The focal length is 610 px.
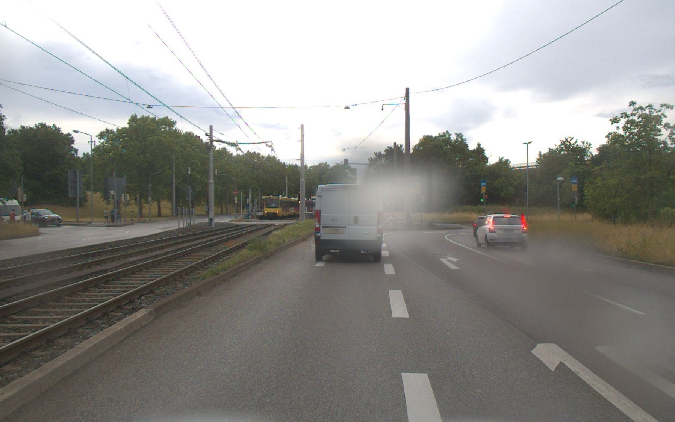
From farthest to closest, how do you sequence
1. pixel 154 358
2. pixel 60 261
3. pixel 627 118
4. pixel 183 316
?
pixel 627 118
pixel 60 261
pixel 183 316
pixel 154 358

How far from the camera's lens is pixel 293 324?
26.9 feet

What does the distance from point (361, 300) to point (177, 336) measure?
3.86 m

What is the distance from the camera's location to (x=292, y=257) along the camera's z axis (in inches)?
775

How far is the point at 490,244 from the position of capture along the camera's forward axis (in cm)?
2458

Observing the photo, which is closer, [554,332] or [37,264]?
[554,332]

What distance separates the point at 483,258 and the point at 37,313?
46.8ft

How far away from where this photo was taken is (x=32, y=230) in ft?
144

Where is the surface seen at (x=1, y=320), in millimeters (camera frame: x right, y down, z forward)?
(-5075, 1573, 9262)

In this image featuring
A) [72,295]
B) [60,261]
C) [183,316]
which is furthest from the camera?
[60,261]

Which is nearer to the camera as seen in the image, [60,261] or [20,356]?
[20,356]

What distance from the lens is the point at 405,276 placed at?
14640mm

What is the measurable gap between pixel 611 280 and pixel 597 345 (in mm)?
7484

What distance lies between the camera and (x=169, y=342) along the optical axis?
7051 millimetres

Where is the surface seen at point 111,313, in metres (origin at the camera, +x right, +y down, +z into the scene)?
(-3.55, 1.53, 9.59)

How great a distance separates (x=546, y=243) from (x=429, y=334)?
2163 cm

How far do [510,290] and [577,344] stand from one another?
4951 millimetres

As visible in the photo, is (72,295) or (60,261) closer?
(72,295)

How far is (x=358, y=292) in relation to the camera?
11482 millimetres

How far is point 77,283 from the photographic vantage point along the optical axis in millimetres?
13766

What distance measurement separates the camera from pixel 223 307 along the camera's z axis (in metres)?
9.37

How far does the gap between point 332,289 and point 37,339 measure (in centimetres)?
580

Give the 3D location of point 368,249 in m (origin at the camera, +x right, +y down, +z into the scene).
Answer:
(0.89, 1.04, 17.12)
